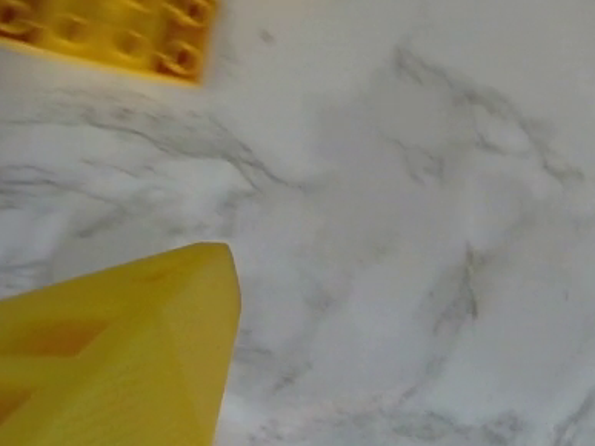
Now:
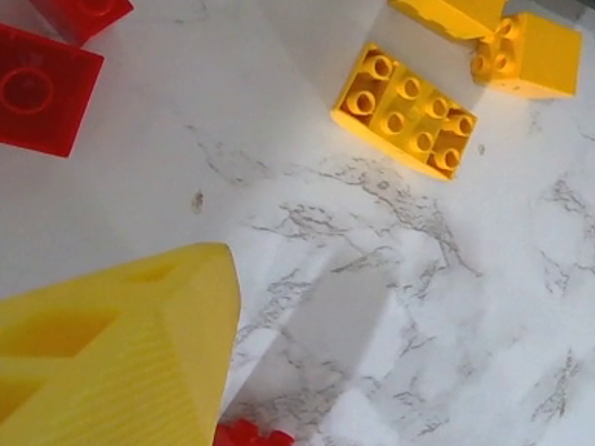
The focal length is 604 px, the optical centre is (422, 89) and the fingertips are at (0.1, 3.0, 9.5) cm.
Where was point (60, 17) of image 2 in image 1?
out of view
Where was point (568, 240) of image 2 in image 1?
[430, 118]
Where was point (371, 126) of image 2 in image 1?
[41, 43]
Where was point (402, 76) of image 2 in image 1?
out of view
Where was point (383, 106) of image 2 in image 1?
[50, 12]
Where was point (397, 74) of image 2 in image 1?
out of view
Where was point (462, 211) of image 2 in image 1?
[256, 118]
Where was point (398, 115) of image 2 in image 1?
[75, 19]
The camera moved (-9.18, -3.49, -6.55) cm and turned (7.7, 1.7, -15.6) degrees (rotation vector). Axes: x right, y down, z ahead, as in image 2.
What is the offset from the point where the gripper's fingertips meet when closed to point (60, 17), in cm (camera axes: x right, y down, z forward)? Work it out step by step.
Match in image 1: out of view, so can't triangulate
Estimated depth ≈ 17.1 cm
Right of the camera ≈ -10.4 cm
Down from the camera ≈ -2.1 cm
Offset = (right, down, depth) - fingertips = (-10.4, -2.1, 17.1) - (0.1, 3.0, 9.5) = (-10.5, -5.1, 7.6) cm
Between the fingers? no
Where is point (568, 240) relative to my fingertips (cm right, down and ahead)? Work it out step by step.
Match in image 1: (430, 118)
Lens distortion: small
Corrected for the turn = (430, 118) rotated by (-7.7, -1.7, 15.6) degrees = (393, 198)
Parallax in x = 393 - 568 = -175 px
Pixels from centre = 393 - 422 = -29 px
Depth = (focal length × move right - pixels from centre × move ahead) / parallax = (604 × (-9.18) - (-29) × (-6.55)) / (-175) = (-5544.72 - 189.95) / (-175) = -5734.67 / (-175) = 32.8 cm
Right of the camera = (x - centre x) × depth / focal length = (568 - 422) × 32.8 / 604 = 7.9 cm
Down from the camera = (y - centre y) × depth / focal length = (240 - 89) × 32.8 / 604 = 8.2 cm
Offset = (right, down, depth) - fingertips = (7.9, 8.2, 32.8) - (0.1, 3.0, 9.5) = (7.8, 5.2, 23.3) cm
Between the fingers? no
